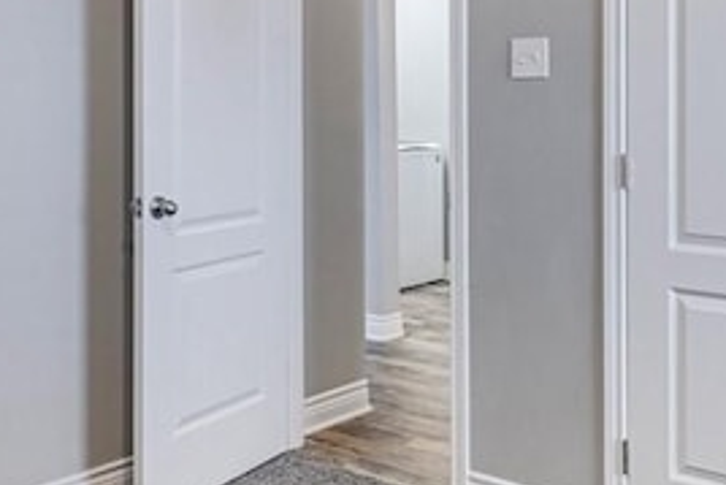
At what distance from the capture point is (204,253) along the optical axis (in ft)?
10.0

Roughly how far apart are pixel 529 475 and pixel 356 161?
4.87 ft

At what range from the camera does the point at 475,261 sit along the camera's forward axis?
296 cm

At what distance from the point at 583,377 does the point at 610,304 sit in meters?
0.24

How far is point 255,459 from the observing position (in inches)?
133

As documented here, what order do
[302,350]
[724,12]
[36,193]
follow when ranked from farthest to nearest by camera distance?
[302,350] → [36,193] → [724,12]

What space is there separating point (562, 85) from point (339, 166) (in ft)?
4.22

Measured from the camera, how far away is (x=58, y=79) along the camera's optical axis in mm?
2847

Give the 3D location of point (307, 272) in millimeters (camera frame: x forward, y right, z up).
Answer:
(3706, -213, -105)

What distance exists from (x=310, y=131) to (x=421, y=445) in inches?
48.4

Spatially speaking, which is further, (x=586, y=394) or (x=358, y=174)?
(x=358, y=174)

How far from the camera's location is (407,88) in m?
7.57

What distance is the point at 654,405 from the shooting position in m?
2.66

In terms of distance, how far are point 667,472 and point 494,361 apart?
0.57 meters

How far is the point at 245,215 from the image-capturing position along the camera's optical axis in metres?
3.22

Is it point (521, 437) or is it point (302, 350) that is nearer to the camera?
point (521, 437)

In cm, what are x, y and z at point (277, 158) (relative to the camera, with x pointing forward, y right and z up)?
(334, -30, 30)

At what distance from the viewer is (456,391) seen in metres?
3.05

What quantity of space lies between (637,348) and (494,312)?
0.45m

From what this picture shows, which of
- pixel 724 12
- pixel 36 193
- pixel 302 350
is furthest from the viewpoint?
pixel 302 350

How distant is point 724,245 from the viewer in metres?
2.49

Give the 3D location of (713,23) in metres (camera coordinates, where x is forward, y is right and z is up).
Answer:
(2.42, 0.90, 0.56)
